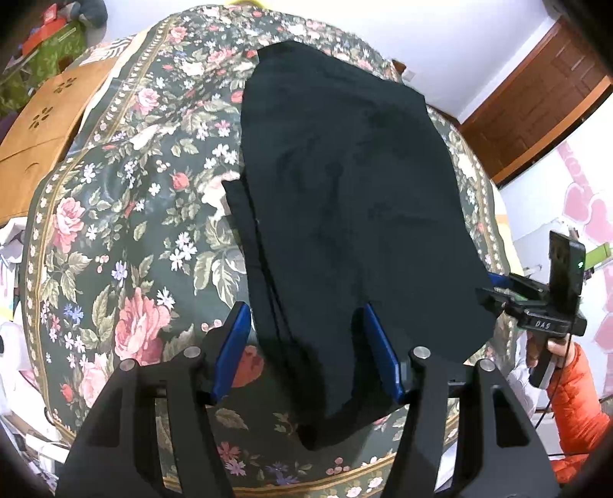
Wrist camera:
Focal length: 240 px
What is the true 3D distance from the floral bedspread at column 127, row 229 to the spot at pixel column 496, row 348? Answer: 15.8 in.
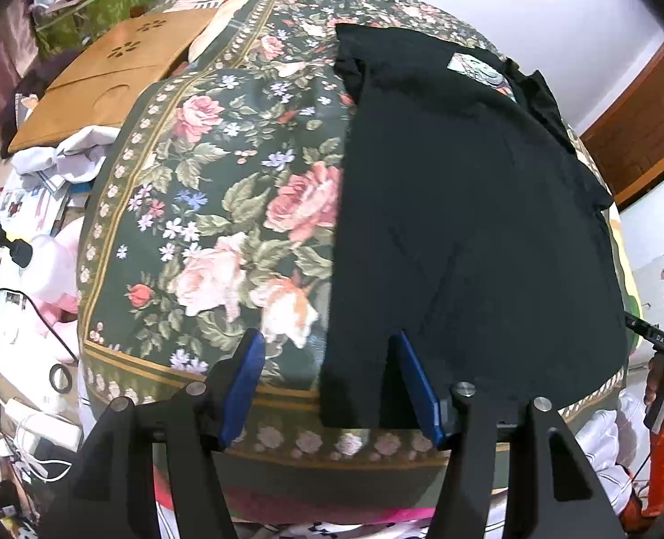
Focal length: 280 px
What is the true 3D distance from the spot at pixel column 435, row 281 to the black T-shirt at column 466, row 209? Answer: 2.1 in.
